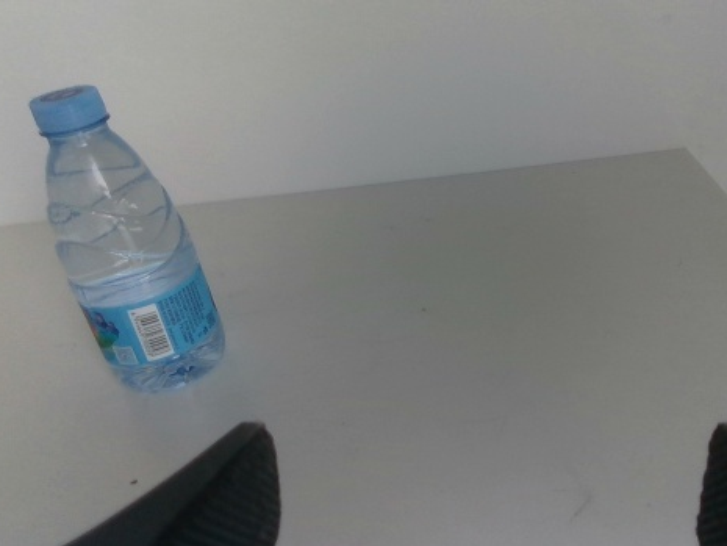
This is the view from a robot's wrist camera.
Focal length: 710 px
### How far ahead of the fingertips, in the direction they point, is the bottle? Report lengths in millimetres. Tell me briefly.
About 240 mm along the axis.

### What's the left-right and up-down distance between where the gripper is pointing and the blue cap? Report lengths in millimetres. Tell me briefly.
188 mm to the left and 31 mm up, roughly.

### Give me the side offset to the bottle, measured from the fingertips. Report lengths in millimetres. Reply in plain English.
173 mm to the left to line up with the bottle.

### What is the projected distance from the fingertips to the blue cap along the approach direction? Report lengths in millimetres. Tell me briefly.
Looks like 237 mm.

